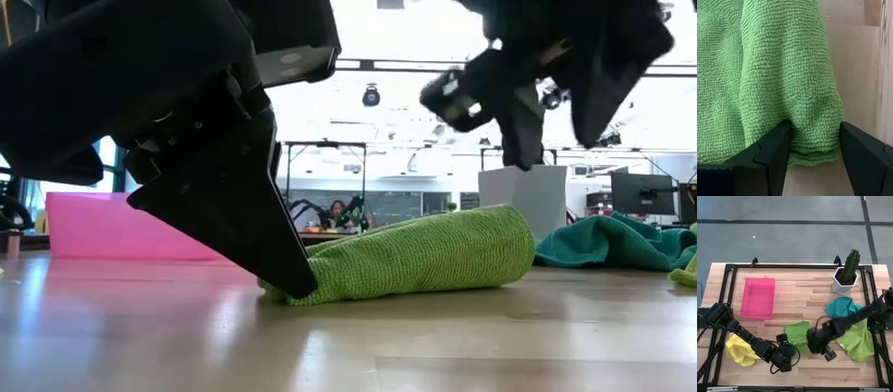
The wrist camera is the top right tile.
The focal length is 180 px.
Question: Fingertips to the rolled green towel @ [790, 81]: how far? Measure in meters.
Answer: approx. 0.036 m

